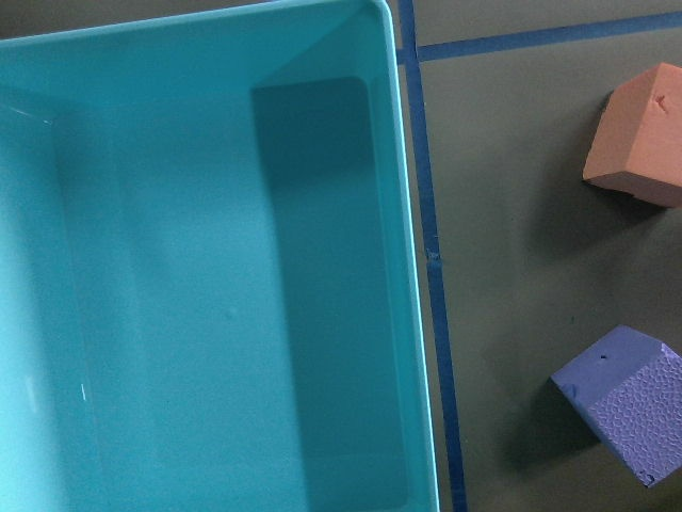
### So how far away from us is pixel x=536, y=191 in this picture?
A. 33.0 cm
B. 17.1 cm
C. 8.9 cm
A

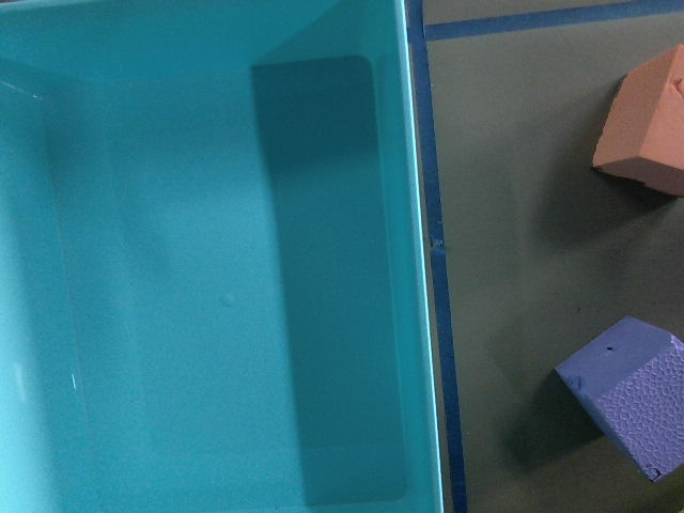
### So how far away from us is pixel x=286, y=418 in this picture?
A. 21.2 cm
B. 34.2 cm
B

